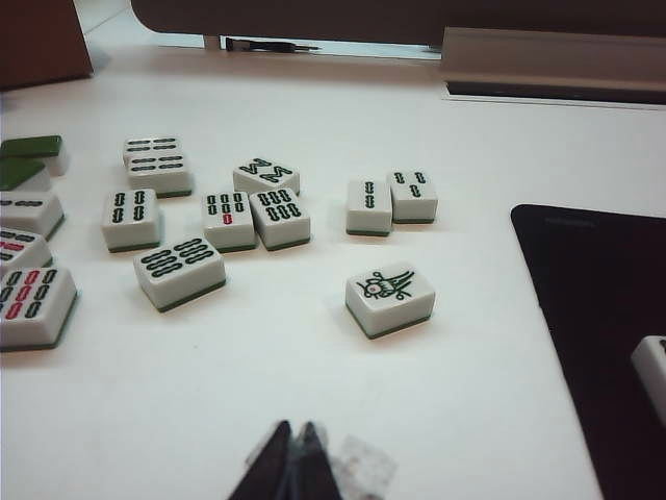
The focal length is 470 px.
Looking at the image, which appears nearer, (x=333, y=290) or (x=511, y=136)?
(x=333, y=290)

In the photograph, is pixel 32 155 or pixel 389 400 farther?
pixel 32 155

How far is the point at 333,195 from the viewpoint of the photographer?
387mm

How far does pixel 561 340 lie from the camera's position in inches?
10.65

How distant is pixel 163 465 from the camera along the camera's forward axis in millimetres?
205

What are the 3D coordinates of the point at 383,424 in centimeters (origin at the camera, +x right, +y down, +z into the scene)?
(2.0, 8.2, 22.5)

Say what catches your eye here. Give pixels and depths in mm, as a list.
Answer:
- mat [604,302]: 296 mm

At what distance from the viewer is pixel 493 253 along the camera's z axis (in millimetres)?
335

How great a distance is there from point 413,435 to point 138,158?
0.294 metres

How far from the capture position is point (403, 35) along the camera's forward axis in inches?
25.77

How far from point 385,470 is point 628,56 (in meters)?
0.661

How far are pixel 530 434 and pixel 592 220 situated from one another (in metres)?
0.211

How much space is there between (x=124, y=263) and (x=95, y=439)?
12.6cm

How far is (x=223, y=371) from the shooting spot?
0.801ft

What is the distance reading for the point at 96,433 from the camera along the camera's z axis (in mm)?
214

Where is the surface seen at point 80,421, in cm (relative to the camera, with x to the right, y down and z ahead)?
(-12.0, 7.8, 21.8)

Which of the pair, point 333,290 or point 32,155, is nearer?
point 333,290

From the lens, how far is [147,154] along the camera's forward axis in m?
0.381
